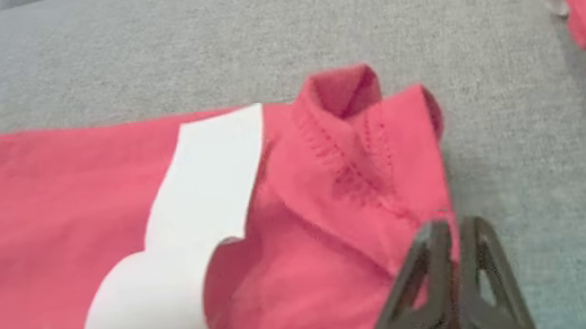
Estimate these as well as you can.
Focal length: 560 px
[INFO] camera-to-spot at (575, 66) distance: 6.2 in
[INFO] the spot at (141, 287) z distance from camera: 4.7 in
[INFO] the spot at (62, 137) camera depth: 7.1 in
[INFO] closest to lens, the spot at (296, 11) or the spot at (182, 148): The spot at (182, 148)
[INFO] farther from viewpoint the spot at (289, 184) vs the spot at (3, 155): The spot at (3, 155)
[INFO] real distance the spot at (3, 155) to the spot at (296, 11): 4.4 in
